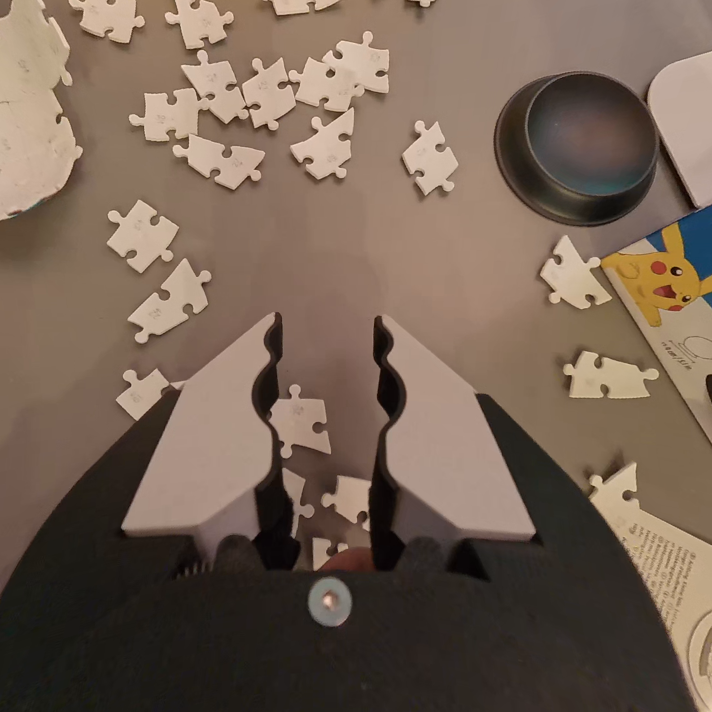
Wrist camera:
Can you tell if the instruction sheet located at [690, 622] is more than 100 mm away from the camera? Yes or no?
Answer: yes
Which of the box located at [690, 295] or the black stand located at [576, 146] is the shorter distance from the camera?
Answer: That would be the box.
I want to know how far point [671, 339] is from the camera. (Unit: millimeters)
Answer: About 188 mm.
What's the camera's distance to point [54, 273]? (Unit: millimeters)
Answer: I'd estimate 168 mm.
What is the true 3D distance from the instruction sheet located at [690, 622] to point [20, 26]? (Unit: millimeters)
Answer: My estimate is 413 mm.
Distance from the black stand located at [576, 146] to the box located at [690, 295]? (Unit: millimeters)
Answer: I'd say 93 mm.
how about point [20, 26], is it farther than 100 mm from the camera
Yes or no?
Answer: yes
